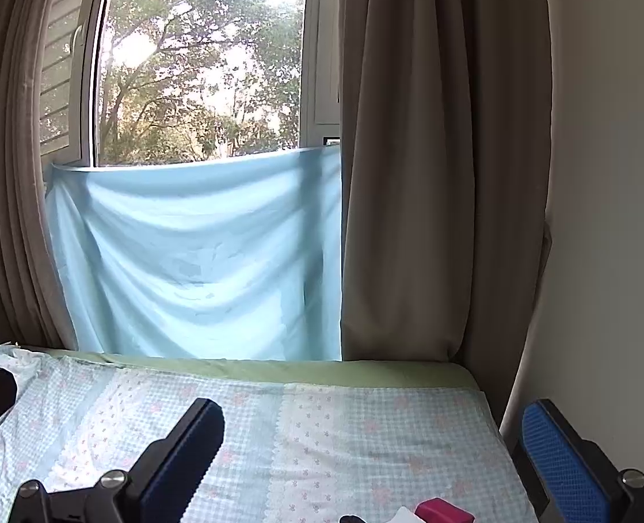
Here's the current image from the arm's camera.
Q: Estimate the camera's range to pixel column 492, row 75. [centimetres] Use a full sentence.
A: The camera is separated from pixel column 492, row 75 by 73.8 centimetres.
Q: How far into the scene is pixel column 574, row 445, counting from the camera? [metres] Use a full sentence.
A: The depth of pixel column 574, row 445 is 0.066 metres.
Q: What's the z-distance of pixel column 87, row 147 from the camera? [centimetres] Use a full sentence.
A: Looking through the camera, pixel column 87, row 147 is about 108.0 centimetres away.
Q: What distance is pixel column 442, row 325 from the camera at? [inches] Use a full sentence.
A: From where the picture was taken, pixel column 442, row 325 is about 36.9 inches away.
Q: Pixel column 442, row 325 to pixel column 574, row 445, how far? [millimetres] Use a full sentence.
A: From pixel column 442, row 325 to pixel column 574, row 445 it is 921 millimetres.
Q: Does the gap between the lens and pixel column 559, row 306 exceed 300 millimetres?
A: Yep
